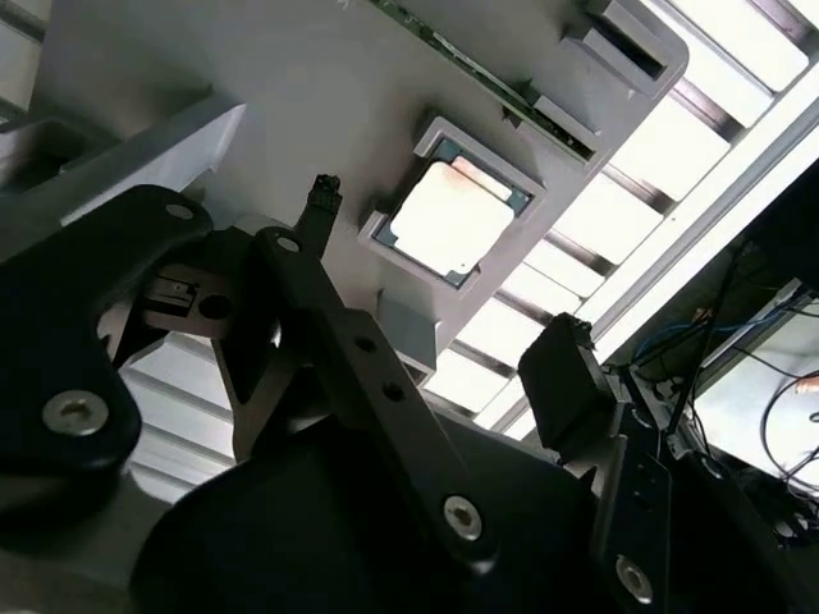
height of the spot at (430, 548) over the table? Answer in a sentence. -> Measured up from the table, the spot at (430, 548) is at 18.7 cm.
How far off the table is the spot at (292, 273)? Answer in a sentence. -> Relative to the table, the height of the spot at (292, 273) is 13.4 cm.
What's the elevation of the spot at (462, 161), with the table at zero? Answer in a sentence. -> Measured up from the table, the spot at (462, 161) is at 1.6 cm.
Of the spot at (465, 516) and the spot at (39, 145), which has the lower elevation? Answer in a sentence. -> The one that's lower is the spot at (39, 145).
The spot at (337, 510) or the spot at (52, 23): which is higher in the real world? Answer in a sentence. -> The one that's higher is the spot at (337, 510).
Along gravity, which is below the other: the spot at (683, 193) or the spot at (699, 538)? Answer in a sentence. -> Of the spot at (683, 193) and the spot at (699, 538), the spot at (683, 193) is lower.
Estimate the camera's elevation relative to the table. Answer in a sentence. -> The camera is 22.0 cm above the table.
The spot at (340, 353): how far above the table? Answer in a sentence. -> Measured up from the table, the spot at (340, 353) is at 15.6 cm.
